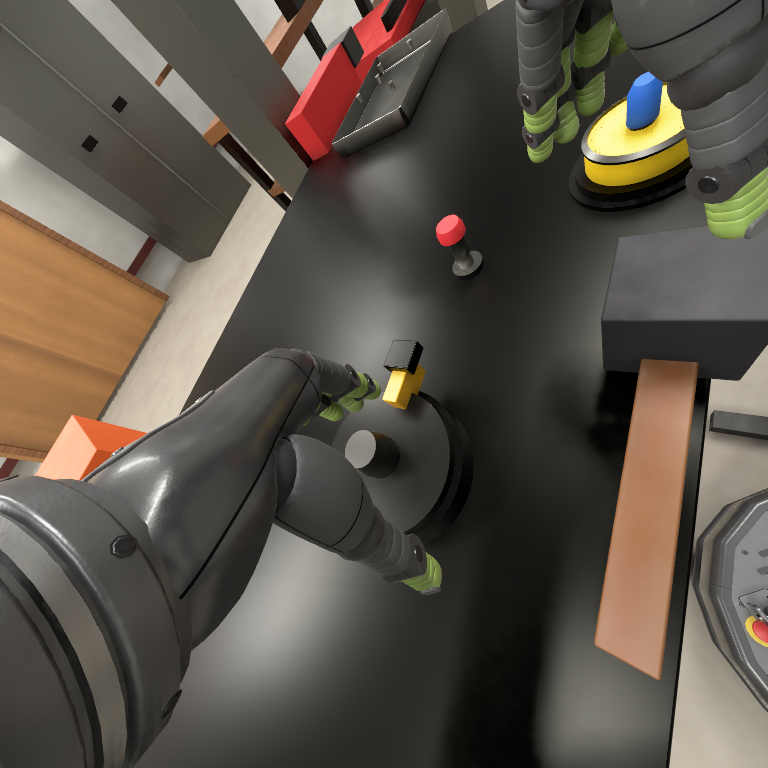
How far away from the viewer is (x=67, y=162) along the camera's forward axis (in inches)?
131.60

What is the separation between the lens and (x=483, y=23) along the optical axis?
735mm

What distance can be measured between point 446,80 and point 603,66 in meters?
0.77

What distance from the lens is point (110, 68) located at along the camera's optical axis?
332.9 centimetres

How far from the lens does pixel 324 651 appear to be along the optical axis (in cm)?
35.0

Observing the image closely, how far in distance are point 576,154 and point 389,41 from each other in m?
2.05

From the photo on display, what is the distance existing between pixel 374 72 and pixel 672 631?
134.5 cm

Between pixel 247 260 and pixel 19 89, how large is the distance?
7.889 ft

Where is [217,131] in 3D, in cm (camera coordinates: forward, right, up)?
(225.8, -121.5, 184.2)

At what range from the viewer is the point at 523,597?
0.889 feet

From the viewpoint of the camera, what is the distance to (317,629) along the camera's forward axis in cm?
36.5

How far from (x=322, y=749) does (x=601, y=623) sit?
30.9 centimetres

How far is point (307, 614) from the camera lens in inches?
14.94

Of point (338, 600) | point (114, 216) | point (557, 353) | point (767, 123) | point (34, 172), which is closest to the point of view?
point (767, 123)

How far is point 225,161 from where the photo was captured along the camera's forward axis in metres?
4.29

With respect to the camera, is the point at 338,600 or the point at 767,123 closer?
the point at 767,123

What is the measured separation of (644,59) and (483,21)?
1015mm

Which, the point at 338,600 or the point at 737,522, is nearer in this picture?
the point at 338,600

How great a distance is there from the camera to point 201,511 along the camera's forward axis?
6.6 centimetres

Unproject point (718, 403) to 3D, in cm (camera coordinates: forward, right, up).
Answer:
(87.8, 94.9, -5.5)

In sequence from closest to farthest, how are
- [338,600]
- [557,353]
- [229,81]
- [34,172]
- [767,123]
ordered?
[767,123] < [557,353] < [338,600] < [229,81] < [34,172]

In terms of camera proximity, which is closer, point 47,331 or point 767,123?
point 767,123

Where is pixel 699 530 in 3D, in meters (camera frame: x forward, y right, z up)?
(0.803, 0.819, -0.380)
